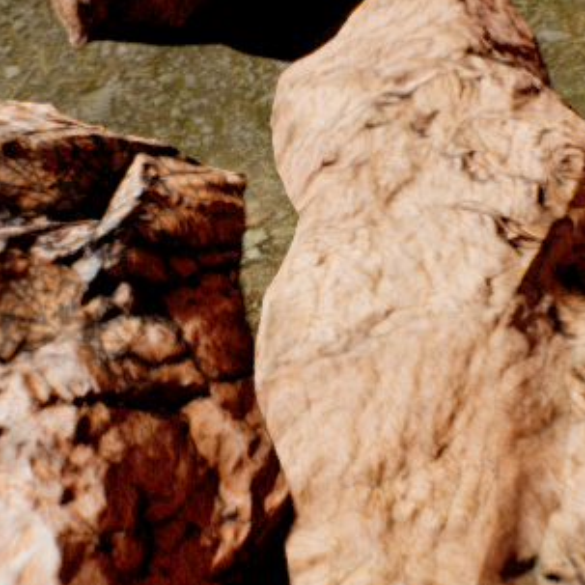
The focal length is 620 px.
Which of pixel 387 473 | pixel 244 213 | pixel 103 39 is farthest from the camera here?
pixel 103 39

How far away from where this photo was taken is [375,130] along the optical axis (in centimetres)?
1793

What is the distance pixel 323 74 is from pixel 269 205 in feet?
17.0

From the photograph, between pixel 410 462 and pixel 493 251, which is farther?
pixel 493 251

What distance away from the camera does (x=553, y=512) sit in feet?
47.3

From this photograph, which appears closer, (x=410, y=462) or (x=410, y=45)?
(x=410, y=462)

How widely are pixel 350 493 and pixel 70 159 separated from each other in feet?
38.7

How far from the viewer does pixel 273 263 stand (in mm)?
18195

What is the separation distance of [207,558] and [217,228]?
8.76 metres

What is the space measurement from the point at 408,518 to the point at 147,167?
11.9m

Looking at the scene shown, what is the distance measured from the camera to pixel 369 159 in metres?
17.6

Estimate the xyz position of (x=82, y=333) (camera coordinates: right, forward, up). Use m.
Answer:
(-4.95, 14.80, -0.87)

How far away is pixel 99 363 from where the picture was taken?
1428 centimetres

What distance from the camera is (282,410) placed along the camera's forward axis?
1560cm

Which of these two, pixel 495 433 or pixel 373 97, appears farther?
pixel 373 97

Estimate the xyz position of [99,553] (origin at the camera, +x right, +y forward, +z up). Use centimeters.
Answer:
(-373, 1271, -493)

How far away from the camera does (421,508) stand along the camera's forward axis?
1416cm

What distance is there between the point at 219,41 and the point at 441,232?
1394 centimetres

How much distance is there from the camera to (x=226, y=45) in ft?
79.8

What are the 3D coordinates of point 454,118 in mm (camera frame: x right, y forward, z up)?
(4695, 17362, 5073)

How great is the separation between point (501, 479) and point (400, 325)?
13.1ft

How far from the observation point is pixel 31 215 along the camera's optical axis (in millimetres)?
16249

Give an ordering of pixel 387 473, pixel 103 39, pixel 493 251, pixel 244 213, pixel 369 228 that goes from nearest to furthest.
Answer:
pixel 387 473
pixel 493 251
pixel 369 228
pixel 244 213
pixel 103 39
